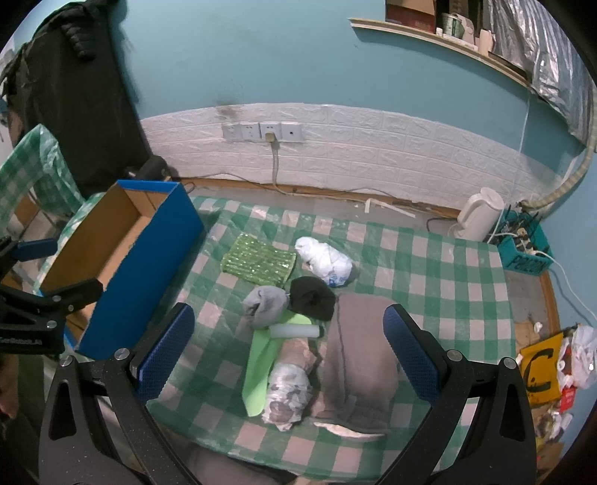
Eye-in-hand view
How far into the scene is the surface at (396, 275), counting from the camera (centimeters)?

Roughly 33.9 centimeters

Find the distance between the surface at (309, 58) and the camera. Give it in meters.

Roughly 0.562 meters

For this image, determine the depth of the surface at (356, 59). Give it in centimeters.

Roughly 52.7 centimeters

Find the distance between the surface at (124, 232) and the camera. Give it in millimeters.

Roughly 438 millimeters

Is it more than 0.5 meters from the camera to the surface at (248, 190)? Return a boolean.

True

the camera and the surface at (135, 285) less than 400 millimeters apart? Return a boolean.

True

